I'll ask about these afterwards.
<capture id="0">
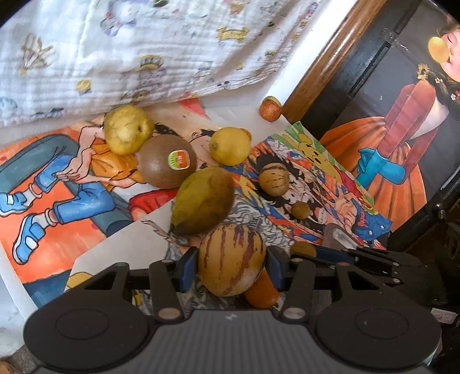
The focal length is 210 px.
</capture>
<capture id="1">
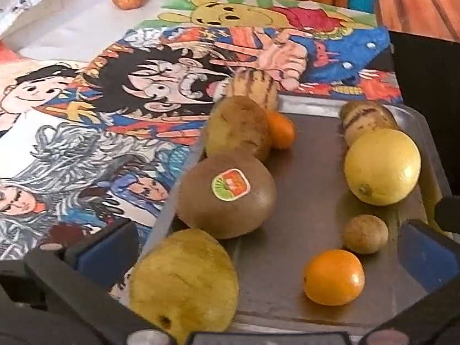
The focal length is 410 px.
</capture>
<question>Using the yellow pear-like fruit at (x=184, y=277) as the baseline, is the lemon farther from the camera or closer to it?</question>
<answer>Farther</answer>
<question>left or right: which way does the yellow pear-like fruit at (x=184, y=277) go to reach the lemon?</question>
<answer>Right</answer>
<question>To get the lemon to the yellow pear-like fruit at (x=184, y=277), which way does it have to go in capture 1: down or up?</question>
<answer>Down</answer>
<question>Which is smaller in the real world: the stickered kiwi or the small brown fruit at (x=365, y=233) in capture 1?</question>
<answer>The small brown fruit</answer>
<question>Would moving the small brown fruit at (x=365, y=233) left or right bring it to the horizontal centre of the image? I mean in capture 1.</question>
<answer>Left</answer>
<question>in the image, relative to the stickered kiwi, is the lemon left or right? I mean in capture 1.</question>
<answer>Right</answer>
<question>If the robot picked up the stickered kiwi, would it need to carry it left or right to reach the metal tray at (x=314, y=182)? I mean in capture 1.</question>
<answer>Right</answer>
